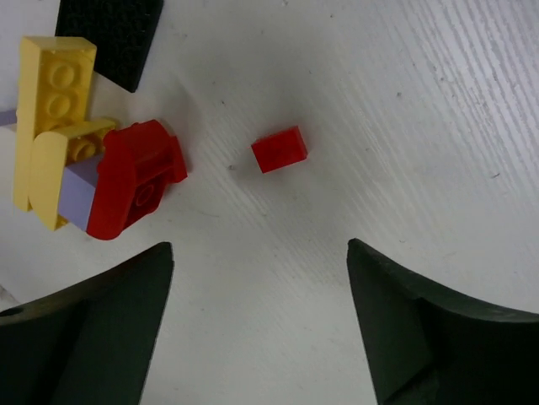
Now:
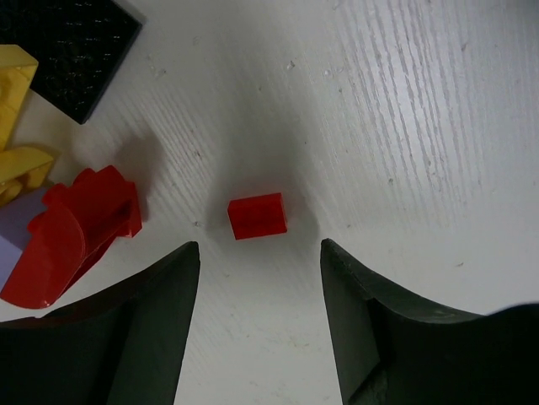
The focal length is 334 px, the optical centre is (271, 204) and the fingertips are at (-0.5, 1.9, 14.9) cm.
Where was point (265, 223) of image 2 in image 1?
[286, 153]
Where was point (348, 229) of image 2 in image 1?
[366, 151]
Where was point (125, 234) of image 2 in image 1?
[174, 180]
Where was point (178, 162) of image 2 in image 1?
[208, 113]
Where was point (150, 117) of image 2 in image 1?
[181, 77]
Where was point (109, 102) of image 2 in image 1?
[149, 71]
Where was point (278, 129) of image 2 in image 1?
[284, 65]
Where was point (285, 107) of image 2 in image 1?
[287, 44]
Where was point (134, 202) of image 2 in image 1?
[176, 151]
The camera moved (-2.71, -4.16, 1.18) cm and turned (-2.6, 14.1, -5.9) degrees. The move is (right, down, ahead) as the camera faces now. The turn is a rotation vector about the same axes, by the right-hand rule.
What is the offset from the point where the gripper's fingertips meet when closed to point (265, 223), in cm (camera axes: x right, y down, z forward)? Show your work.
In image 1: (286, 153)
Lens distortion: small
Corrected for the turn = (286, 153) rotated by (2.6, -14.1, 5.9) degrees = (209, 134)
Shift in y = 134 - 223 = -89 px
Pixels from centre = 134 - 204 = -70 px
Depth = (focal length * move down - pixels from centre * move ahead) / shift = (334 * (-4.16) - (-70) * 1.18) / (-89) = (-1389.44 - (-82.6)) / (-89) = -1306.84 / (-89) = 14.7 cm
Right of the camera = (x - centre x) * depth / focal length = (265 - 271) * 14.7 / 334 = -0.3 cm
Down from the camera = (y - centre y) * depth / focal length = (223 - 204) * 14.7 / 334 = 0.8 cm
From the fingertips = (right, down, depth) - fingertips = (-0.3, 0.8, 14.7) - (-0.5, 1.9, 14.9) = (0.2, -1.1, -0.2) cm
Between the fingers? maybe
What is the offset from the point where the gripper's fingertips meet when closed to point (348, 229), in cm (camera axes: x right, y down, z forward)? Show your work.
In image 1: (366, 151)
Lens distortion: small
Corrected for the turn = (366, 151) rotated by (2.6, -14.1, 5.9) degrees = (287, 143)
Shift in y = 143 - 229 = -86 px
Pixels from centre = 143 - 204 = -61 px
Depth = (focal length * move down - pixels from centre * move ahead) / shift = (334 * (-4.16) - (-61) * 1.18) / (-86) = (-1389.44 - (-71.98)) / (-86) = -1317.46 / (-86) = 15.3 cm
Right of the camera = (x - centre x) * depth / focal length = (348 - 271) * 15.3 / 334 = 3.5 cm
Down from the camera = (y - centre y) * depth / focal length = (229 - 204) * 15.3 / 334 = 1.1 cm
From the fingertips = (right, down, depth) - fingertips = (3.5, 1.1, 15.3) - (-0.5, 1.9, 14.9) = (4.0, -0.8, 0.4) cm
Between the fingers? maybe
